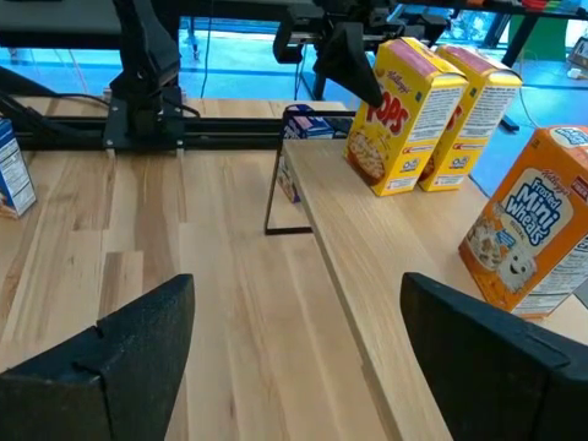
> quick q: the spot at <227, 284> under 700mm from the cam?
Yep.
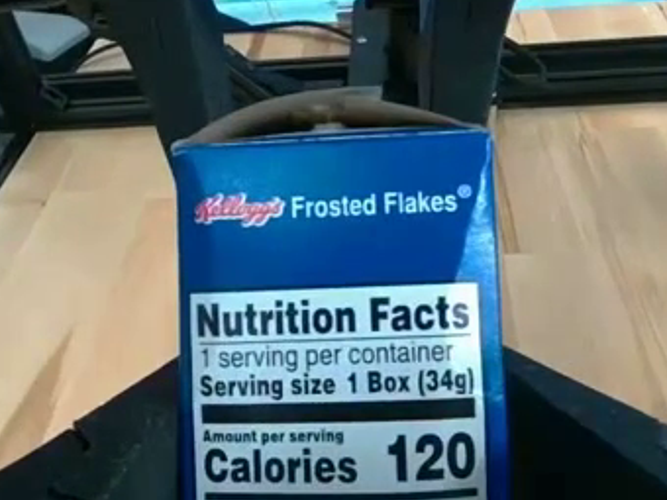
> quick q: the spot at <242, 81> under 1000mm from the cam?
Yep.
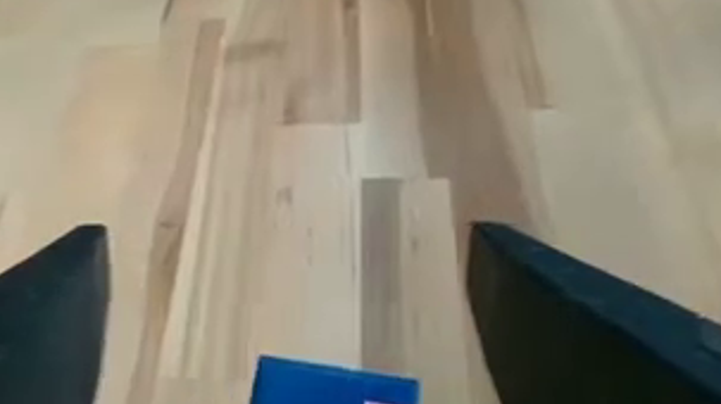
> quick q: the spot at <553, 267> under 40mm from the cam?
Nope.
